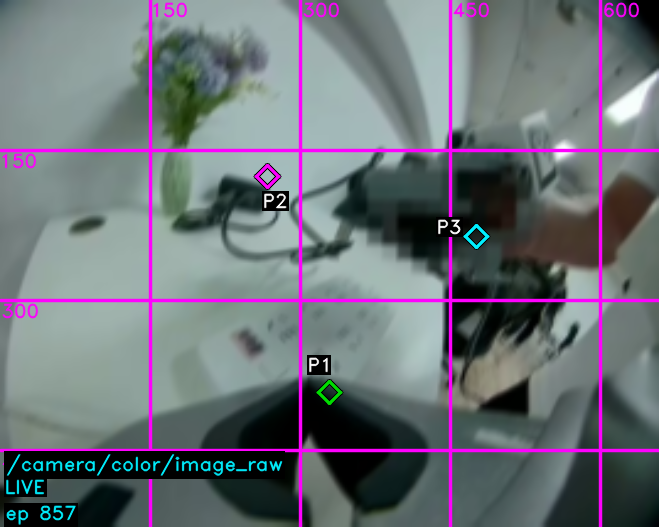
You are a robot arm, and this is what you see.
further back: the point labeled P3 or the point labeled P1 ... The point labeled P3.
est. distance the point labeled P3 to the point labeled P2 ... 59.5 centimeters.
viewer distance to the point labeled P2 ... 56.4 centimeters.
